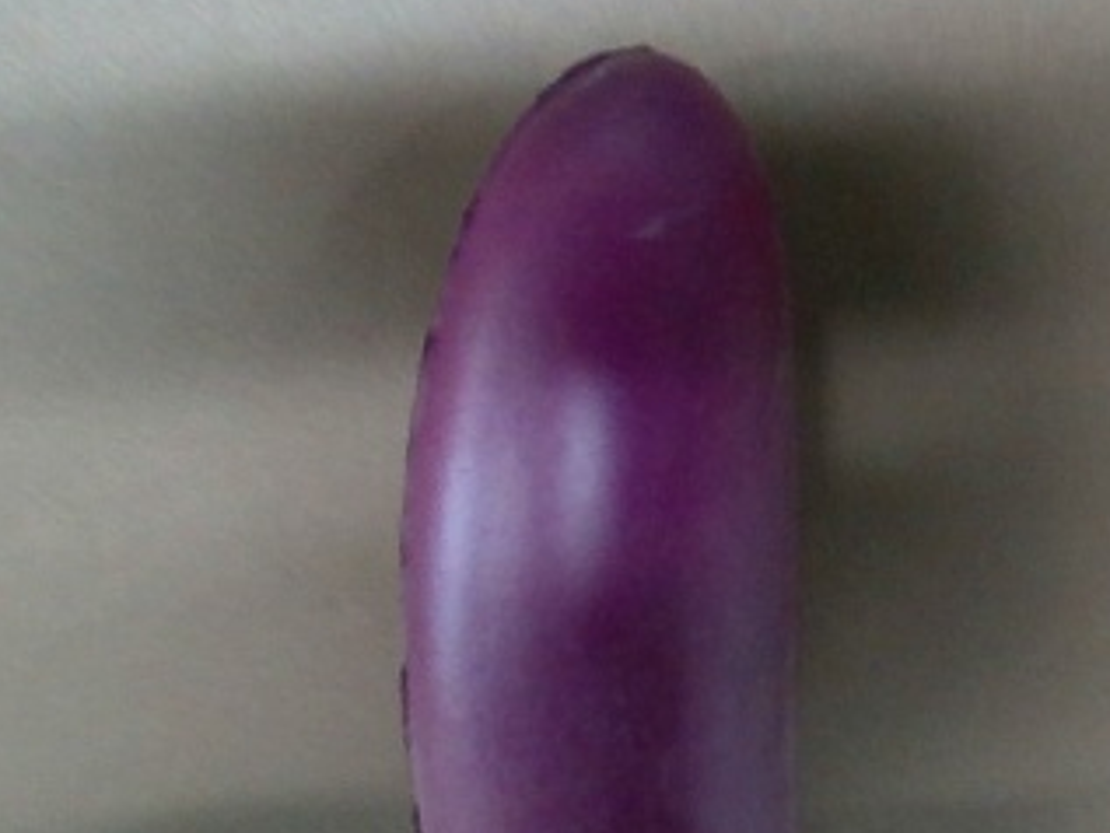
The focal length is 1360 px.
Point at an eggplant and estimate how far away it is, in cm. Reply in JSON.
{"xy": [604, 407], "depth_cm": 11.3}
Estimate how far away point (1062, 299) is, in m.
0.153
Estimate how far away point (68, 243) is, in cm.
13.5
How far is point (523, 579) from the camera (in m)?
0.116
